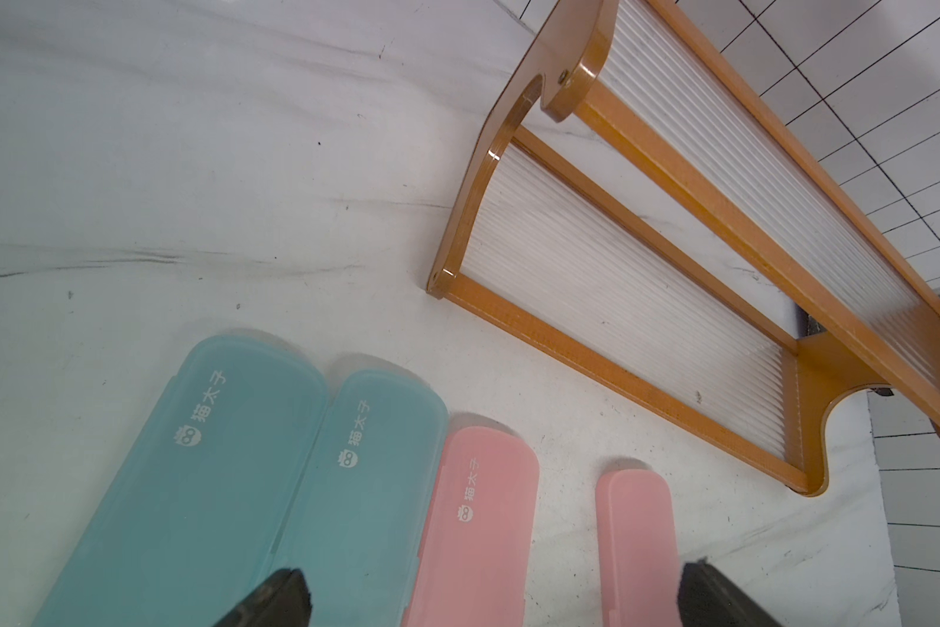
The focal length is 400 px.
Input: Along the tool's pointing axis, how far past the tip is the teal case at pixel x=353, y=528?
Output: Approximately 9.5 cm.
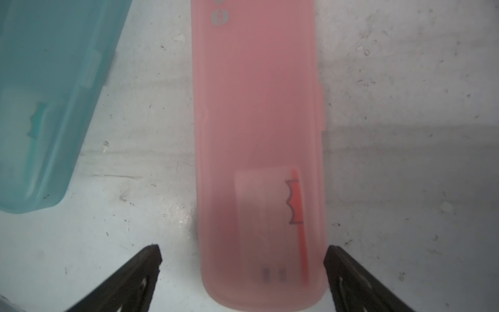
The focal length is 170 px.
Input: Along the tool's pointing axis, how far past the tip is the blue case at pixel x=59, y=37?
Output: Approximately 7.5 cm.
